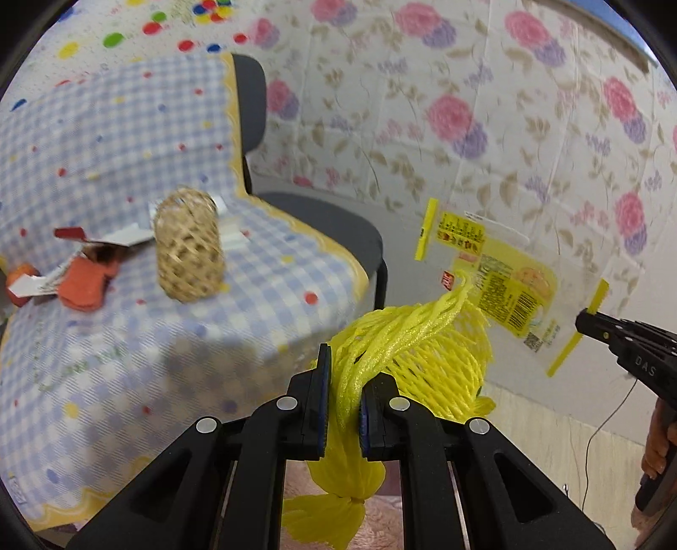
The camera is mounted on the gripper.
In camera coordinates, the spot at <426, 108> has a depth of 18.2 inches.
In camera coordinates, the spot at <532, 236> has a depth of 18.9 inches.
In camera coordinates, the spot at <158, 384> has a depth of 7.2 inches.
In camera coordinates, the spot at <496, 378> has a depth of 28.4 inches.
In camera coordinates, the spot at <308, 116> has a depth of 24.0 inches.
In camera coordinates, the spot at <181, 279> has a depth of 8.3 inches.
